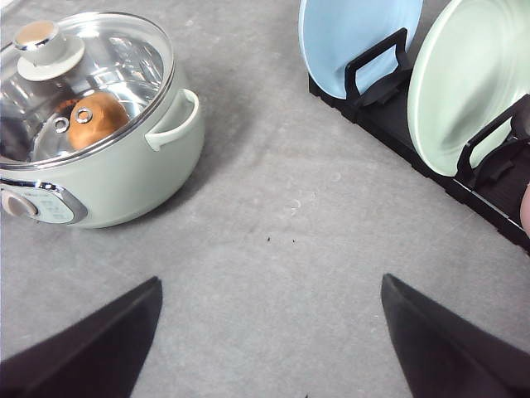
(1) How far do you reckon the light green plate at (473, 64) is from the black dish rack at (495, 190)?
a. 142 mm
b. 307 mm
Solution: a. 142 mm
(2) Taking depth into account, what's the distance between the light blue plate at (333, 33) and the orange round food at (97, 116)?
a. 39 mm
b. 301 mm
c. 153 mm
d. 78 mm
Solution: b. 301 mm
